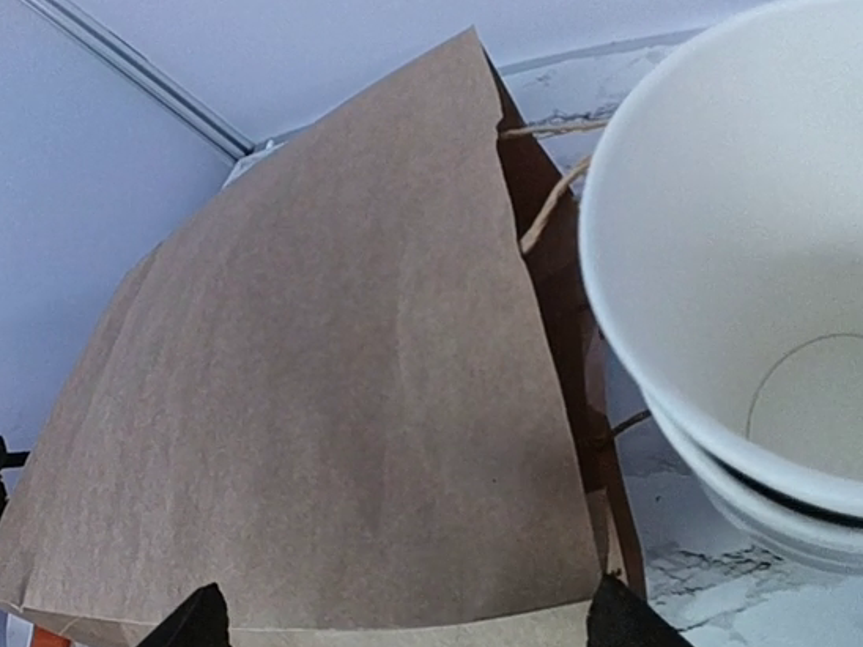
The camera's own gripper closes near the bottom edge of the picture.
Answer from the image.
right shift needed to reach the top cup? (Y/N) Y.
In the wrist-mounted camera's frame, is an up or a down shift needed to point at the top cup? Up.
